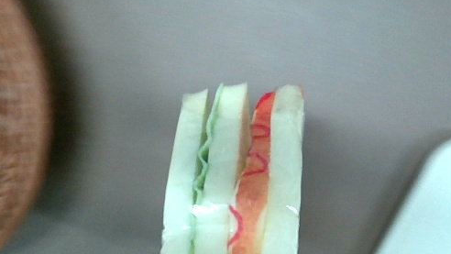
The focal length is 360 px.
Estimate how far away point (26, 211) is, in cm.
24.1
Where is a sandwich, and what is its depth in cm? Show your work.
Position in the image: (233, 193)
Edge pixels: (163, 232), (297, 238)
Span in the image = √((297 − 163)² + (238 − 232)²) = 134 px
True span ≈ 4.4 cm
Distance from the camera = focal length × true span / span in the image = 360 × 4.4 / 134 = 11.8 cm
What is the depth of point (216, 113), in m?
0.14
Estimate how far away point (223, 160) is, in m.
0.13
